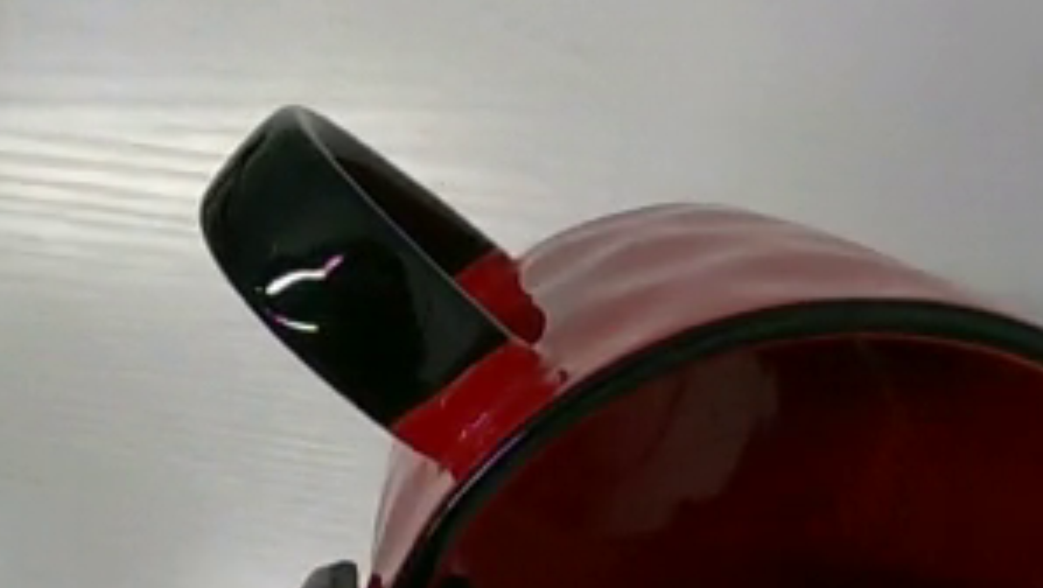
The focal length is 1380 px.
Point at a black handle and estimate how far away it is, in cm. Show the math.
Pixel: (330, 243)
Opposite edges: (232, 160), (472, 365)
Size in pixels = sqrt((472 - 232)^2 + (365 - 160)^2) = 316 px
Physical size: about 3.2 cm
Depth = focal length * physical size / size in pixels = 1380 * 3.2 / 316 = 14.0 cm
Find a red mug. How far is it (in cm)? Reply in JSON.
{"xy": [845, 558], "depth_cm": 19.2}
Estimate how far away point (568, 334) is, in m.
0.141
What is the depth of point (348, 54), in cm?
32.7
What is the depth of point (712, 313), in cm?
12.9
